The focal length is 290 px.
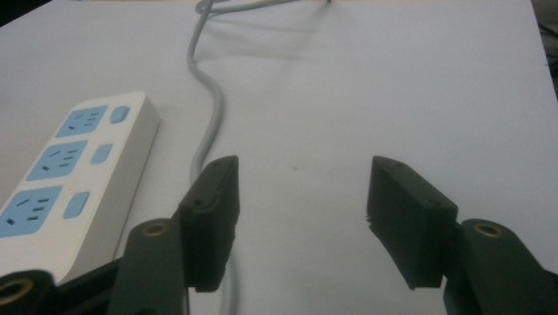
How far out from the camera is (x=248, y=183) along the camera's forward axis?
0.663 feet

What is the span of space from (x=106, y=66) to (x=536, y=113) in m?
0.43

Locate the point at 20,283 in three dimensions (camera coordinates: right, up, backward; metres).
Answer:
(-0.050, -0.024, -0.056)

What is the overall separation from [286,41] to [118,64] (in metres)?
0.21

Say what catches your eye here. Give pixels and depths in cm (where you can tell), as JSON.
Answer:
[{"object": "strip", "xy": [72, 171], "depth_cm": 19.5}, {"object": "cord", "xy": [215, 122]}]

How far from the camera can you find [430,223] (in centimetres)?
6.9

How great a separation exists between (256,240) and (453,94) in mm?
190

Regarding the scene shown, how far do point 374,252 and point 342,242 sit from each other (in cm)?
1.8

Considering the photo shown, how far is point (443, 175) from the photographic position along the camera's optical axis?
0.18 metres

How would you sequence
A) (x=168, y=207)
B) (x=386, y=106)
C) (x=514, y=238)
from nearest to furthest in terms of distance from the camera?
(x=514, y=238), (x=168, y=207), (x=386, y=106)

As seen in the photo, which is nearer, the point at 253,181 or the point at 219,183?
the point at 219,183

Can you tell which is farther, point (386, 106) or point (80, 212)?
point (386, 106)

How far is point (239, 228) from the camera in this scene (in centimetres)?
18.0

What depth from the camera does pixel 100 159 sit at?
19.9 centimetres

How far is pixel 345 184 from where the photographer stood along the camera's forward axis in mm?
189

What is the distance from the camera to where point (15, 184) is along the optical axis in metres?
0.24

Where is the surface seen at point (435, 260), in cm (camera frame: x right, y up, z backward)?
(3.9, -2.6, -7.1)

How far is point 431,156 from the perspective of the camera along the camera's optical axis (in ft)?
0.63
